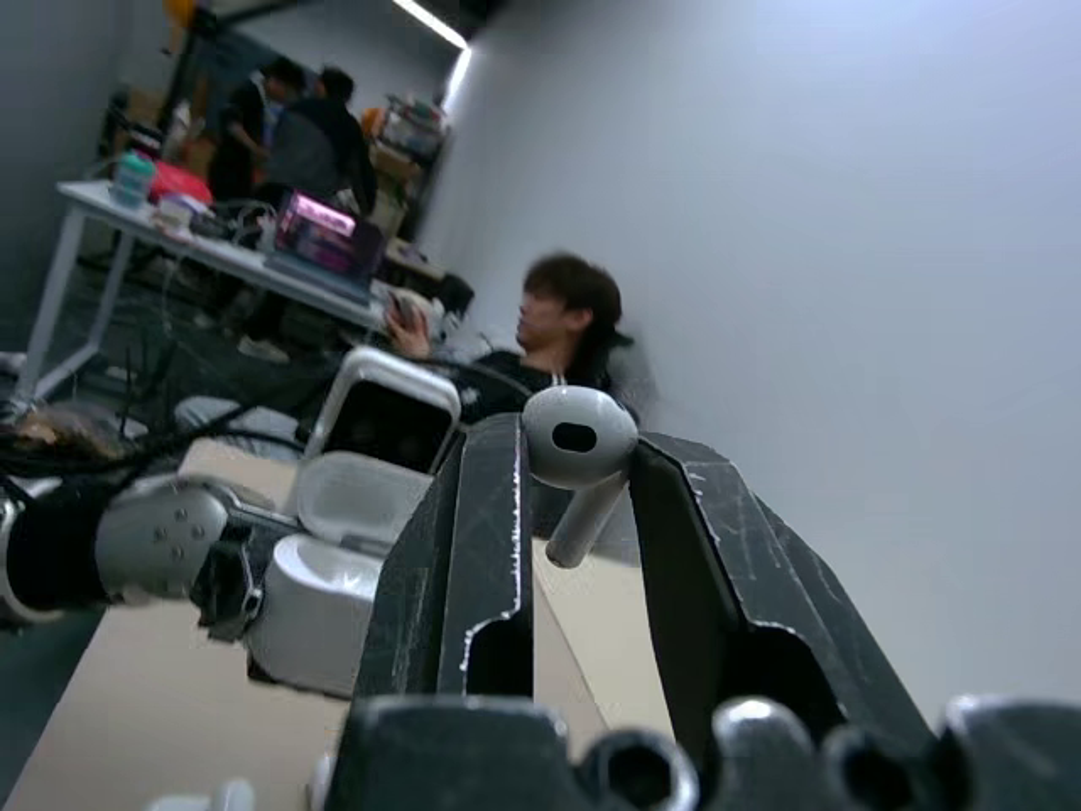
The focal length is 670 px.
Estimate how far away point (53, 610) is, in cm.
29.6
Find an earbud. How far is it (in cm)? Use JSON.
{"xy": [580, 431], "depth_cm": 10.2}
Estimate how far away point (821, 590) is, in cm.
6.3
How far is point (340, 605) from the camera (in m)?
0.174
